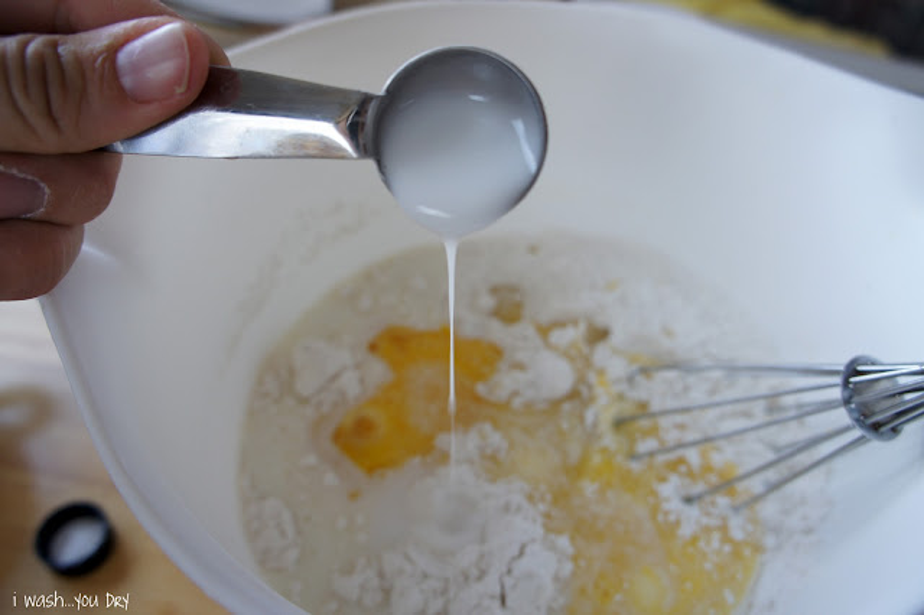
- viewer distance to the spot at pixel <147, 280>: 38 centimeters
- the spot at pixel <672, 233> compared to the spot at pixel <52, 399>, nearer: The spot at pixel <52, 399>
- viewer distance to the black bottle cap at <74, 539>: 38 centimeters
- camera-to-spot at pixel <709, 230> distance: 49 centimeters
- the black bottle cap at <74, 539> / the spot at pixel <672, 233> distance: 28 centimeters
